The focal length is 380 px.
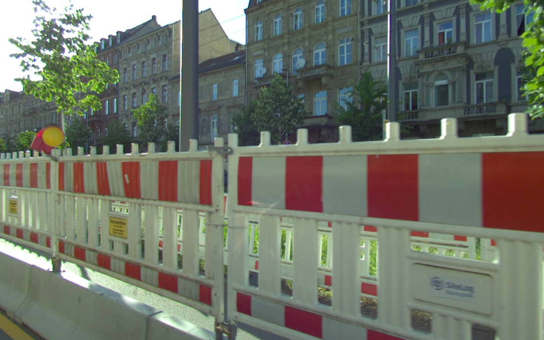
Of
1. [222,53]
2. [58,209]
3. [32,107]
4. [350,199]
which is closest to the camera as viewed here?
[222,53]

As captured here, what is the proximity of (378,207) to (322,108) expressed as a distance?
29.9 metres

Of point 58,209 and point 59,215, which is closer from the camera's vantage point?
point 58,209

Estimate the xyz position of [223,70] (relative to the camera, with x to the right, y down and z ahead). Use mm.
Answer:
(-275, -544, 2085)

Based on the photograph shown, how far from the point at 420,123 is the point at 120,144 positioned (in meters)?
31.1

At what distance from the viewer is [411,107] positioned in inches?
1353

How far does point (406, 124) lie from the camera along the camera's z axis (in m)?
26.9

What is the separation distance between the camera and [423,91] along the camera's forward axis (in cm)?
2654

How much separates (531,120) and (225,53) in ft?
88.7

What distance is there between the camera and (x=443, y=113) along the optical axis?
2580 centimetres

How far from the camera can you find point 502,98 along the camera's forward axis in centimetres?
2484

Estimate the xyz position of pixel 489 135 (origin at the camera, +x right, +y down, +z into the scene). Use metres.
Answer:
(13.97, -2.20, 25.66)

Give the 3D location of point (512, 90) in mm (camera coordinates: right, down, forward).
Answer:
(14804, -4804, 24602)

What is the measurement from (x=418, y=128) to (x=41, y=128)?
68.2 meters

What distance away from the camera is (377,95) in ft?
81.9

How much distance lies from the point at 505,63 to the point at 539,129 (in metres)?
4.39

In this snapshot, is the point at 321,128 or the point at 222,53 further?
the point at 321,128

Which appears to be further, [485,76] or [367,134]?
[485,76]

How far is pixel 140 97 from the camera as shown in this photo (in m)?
48.6

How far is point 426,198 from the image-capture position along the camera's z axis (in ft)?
43.7

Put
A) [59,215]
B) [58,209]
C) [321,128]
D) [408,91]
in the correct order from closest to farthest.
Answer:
[58,209]
[59,215]
[408,91]
[321,128]

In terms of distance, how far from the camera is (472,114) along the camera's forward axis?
2482 centimetres

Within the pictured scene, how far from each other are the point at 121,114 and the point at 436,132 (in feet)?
135
